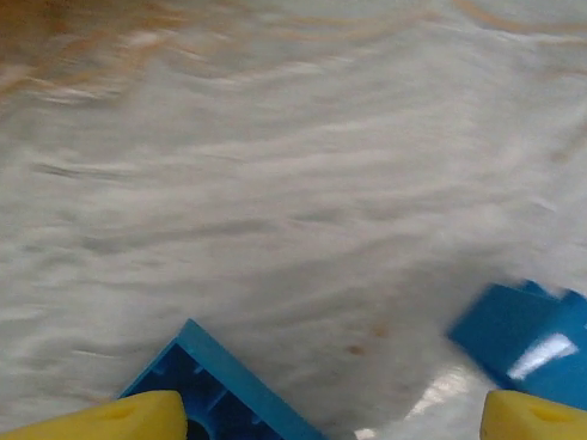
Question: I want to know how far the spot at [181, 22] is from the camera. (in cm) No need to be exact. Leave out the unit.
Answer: 11

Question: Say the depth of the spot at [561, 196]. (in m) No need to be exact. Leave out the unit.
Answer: 0.12

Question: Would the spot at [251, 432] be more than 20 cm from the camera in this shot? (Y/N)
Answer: N

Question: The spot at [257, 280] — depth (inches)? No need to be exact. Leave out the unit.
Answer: 5

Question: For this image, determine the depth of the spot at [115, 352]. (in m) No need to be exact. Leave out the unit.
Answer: 0.11

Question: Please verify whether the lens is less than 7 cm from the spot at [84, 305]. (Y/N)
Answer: N

